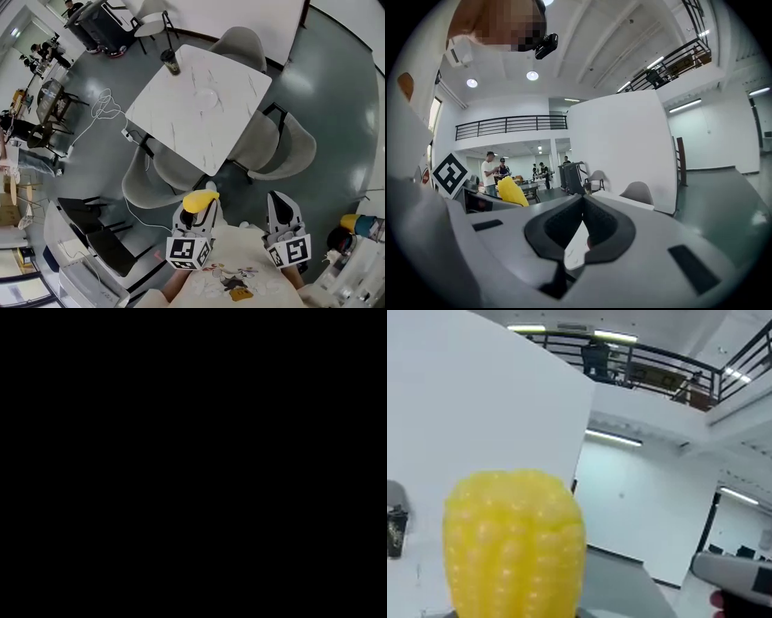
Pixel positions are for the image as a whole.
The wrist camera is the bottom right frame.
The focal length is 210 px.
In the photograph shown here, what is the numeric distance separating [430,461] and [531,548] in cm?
213.6

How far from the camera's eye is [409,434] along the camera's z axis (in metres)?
1.72

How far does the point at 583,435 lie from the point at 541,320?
627.0 centimetres

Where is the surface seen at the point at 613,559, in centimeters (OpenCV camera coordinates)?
(73.0, 180.7, 390.5)

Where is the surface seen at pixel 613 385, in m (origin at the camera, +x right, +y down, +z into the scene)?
(0.522, -1.154, 3.202)

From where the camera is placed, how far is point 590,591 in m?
2.29

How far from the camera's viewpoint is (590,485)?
165.72 inches

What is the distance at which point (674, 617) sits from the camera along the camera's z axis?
7.139 feet

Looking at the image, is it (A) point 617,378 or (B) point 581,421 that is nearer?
(B) point 581,421

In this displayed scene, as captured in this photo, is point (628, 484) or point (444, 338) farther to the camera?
point (628, 484)

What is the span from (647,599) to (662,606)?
0.674 ft

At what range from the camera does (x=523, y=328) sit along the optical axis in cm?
618.6

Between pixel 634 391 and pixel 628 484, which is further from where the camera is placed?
pixel 628 484

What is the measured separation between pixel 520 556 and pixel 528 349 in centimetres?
206.2

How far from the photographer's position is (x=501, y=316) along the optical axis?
607.0 cm

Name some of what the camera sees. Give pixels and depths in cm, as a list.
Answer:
- corn cob (515,582): 5.9 cm
- cup (396,532): 51.5 cm

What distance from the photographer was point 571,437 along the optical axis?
5.539 feet

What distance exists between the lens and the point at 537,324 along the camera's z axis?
6.28 metres
